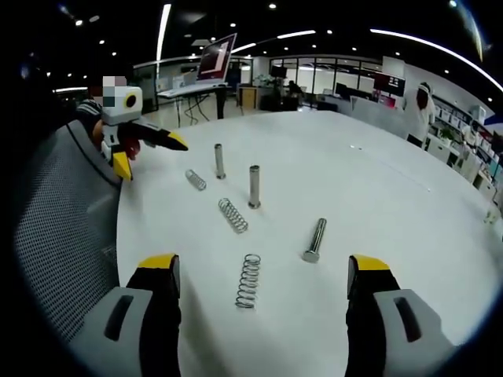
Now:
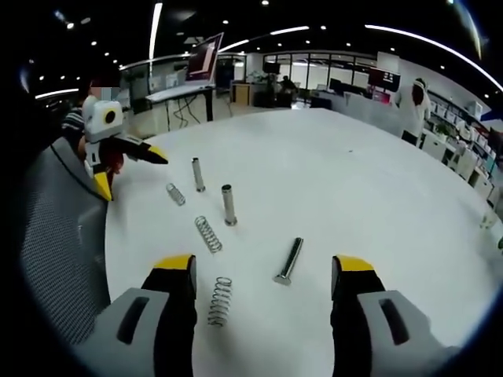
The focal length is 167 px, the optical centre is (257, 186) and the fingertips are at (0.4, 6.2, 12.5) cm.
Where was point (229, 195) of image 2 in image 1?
[256, 176]
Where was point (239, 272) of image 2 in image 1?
[266, 250]
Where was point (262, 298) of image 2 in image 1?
[291, 275]
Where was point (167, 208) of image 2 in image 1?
[186, 193]
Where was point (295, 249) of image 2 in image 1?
[320, 229]
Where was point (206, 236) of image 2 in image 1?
[230, 217]
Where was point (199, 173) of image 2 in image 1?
[220, 160]
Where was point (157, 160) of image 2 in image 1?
[177, 146]
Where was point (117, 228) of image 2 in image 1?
[132, 214]
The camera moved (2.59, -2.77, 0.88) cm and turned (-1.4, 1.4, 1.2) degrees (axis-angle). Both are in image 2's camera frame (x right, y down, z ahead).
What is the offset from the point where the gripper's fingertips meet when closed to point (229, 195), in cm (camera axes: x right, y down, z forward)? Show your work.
Match in image 1: (256, 176)
Lens distortion: small
Corrected for the turn = (256, 176) rotated by (1.4, -1.4, -1.2) degrees = (252, 172)
Shift in x = 252 - 229 = 23 px
Pixels from centre = 252 - 257 = -5 px
Depth = (focal length * move right - pixels from centre * move ahead) / shift = (167 * 2.59 - (-5) * 0.88) / 23 = (432.53 - (-4.4)) / 23 = 436.93 / 23 = 19.0 cm
Right of the camera = (x - centre x) * depth / focal length = (229 - 257) * 19.0 / 167 = -3.2 cm
Down from the camera = (y - centre y) * depth / focal length = (195 - 186) * 19.0 / 167 = 1.0 cm
From the fingertips = (right, down, depth) - fingertips = (-3.2, 1.0, 19.0) - (0.4, 6.2, 12.5) = (-3.6, -5.2, 6.5) cm
Between the fingers? no
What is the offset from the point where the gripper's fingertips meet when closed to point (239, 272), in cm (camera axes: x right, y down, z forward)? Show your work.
Match in image 1: (266, 250)
Lens distortion: too large to triangulate
Depth ~ 15.9 cm
Right of the camera ~ -1.9 cm
Down from the camera ~ 9.1 cm
From the fingertips = (right, down, depth) - fingertips = (-1.9, 9.1, 15.9) - (0.4, 6.2, 12.5) = (-2.3, 2.9, 3.4) cm
Between the fingers? no
